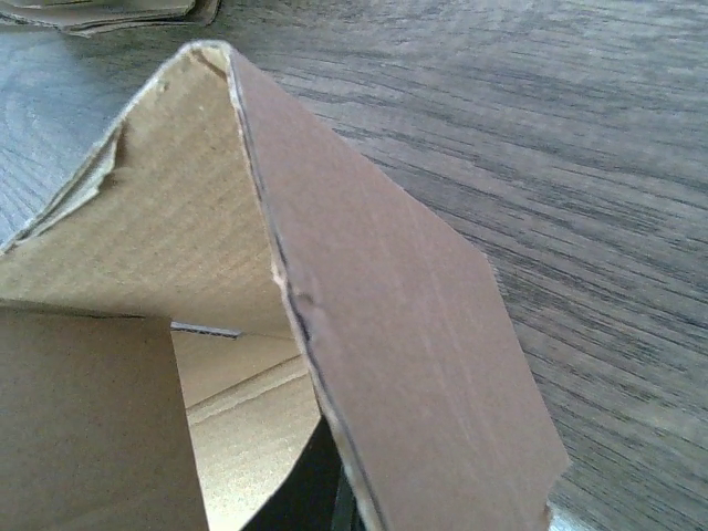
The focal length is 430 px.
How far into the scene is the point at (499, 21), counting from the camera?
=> Approximately 13.6 cm
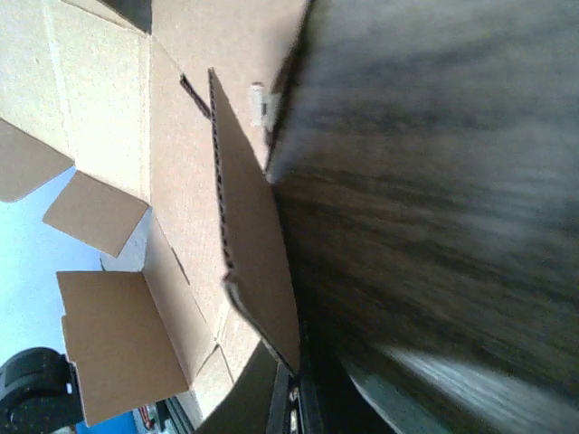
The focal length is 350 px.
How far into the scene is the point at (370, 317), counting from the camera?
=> Approximately 8.1 cm
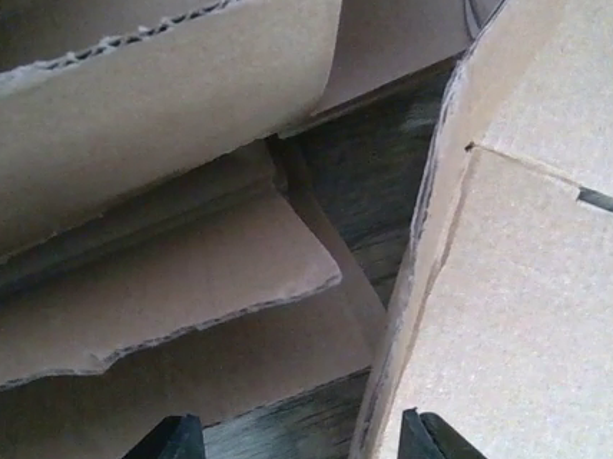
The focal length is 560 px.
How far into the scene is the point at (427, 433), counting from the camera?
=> Approximately 8.0 cm
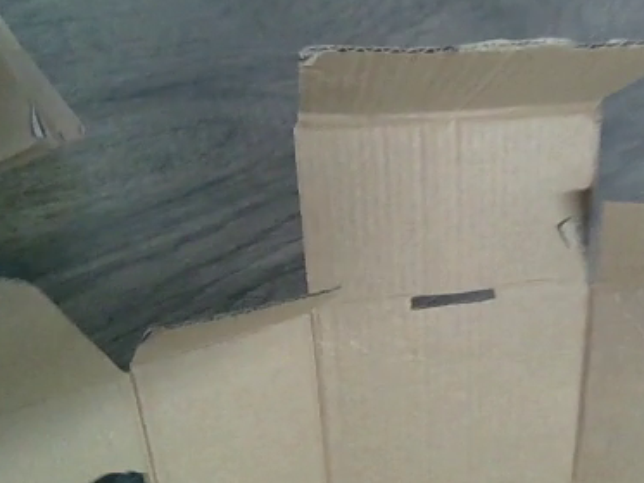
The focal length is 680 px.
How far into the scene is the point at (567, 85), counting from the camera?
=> Approximately 19.8 cm
